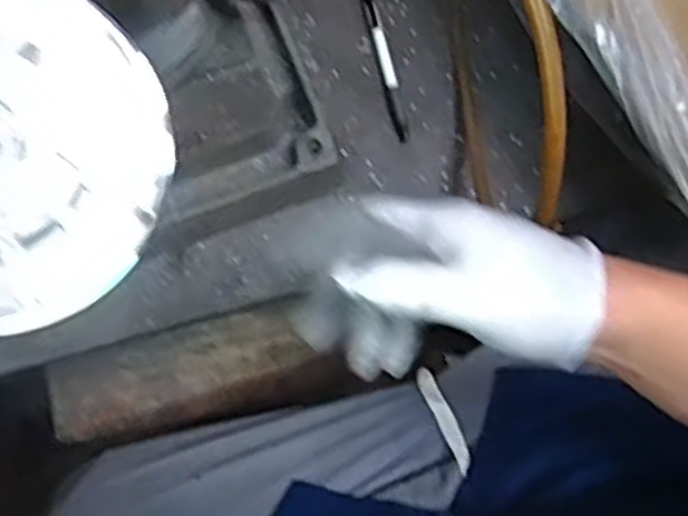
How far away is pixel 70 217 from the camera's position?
0.35 metres

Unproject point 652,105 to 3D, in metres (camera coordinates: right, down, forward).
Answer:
(0.198, -0.098, 0.553)

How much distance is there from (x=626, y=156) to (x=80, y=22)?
0.41 metres

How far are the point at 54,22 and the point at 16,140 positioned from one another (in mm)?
49

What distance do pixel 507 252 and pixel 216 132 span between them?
0.32m

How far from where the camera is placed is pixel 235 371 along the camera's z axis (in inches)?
40.80

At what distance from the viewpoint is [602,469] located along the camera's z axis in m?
0.56

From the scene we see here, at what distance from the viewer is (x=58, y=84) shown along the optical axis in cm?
34.6

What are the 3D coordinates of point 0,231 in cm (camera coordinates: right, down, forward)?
(-13.2, -1.1, 34.4)

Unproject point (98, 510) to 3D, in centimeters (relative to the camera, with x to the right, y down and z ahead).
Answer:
(-18.0, 18.6, 66.3)

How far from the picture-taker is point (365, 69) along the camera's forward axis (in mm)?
728

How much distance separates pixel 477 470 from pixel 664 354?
0.23 m

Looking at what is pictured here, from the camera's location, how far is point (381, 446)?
0.62 meters

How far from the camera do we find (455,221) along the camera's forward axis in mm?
388

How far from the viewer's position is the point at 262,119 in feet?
2.12

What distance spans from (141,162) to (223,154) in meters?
0.29

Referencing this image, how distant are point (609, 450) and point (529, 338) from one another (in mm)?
233

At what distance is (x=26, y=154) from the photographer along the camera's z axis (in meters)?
0.34
